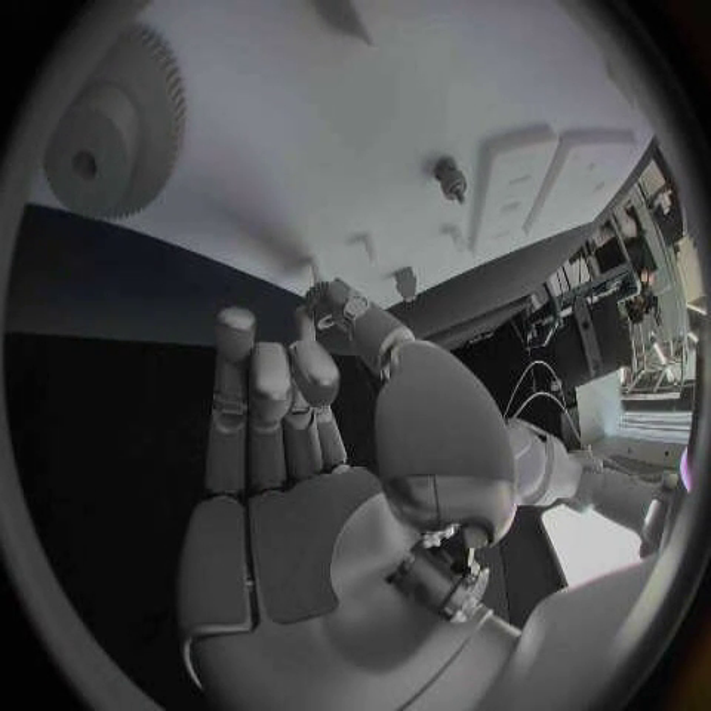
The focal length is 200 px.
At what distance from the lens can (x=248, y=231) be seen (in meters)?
0.096

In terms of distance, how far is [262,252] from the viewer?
4.52 inches

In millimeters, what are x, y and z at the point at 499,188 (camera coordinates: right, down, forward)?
(100, -88, 93)

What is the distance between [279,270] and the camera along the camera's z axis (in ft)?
0.449

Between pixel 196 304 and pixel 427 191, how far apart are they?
7.36 inches

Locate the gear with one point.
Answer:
(111, 125)

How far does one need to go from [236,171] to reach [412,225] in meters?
0.116

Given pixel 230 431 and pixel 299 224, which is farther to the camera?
pixel 299 224

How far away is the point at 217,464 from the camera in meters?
0.069

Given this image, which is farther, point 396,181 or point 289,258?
point 289,258

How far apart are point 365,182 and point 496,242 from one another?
0.168 m

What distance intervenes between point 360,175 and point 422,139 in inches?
1.35

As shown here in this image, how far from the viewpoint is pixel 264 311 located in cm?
19.1

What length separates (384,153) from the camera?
0.076 meters

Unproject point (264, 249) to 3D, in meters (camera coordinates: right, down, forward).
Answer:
(-0.053, -0.053, 0.113)

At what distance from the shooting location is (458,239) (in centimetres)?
14.1

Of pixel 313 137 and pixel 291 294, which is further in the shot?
pixel 291 294

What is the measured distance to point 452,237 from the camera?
0.144m
